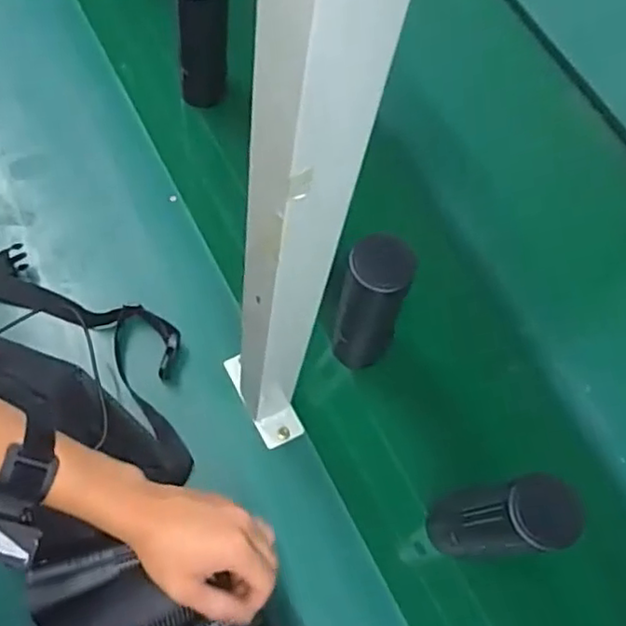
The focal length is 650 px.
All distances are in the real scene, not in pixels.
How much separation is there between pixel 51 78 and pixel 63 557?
56.1 centimetres

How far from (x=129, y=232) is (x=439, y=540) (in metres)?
0.442

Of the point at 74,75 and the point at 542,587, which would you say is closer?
the point at 542,587

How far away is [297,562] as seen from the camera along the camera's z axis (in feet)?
1.876

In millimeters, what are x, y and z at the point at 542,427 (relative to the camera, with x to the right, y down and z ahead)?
(228, 120, 691)

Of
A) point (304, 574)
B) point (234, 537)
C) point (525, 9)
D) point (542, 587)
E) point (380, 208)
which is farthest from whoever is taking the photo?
point (525, 9)

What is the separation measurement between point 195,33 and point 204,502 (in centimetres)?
48.2

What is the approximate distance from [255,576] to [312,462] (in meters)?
0.168

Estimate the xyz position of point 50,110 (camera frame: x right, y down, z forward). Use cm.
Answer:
(-31.4, -23.7, 75.7)

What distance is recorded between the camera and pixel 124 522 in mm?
432

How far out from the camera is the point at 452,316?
0.745 meters

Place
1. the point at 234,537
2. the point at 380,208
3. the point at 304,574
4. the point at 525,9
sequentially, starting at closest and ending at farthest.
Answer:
the point at 234,537, the point at 304,574, the point at 380,208, the point at 525,9

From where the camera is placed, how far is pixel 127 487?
439 millimetres

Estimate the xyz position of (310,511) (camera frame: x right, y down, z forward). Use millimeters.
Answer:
(-5, 185, 590)

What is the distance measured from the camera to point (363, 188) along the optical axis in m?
0.719

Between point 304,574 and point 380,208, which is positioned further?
point 380,208

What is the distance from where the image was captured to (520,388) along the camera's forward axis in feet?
2.337

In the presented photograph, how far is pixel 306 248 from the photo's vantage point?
1.170ft

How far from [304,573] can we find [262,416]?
14.8cm

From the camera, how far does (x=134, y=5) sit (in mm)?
964

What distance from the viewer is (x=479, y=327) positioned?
741 mm

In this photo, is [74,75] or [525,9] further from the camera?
[525,9]

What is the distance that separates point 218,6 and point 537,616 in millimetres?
655
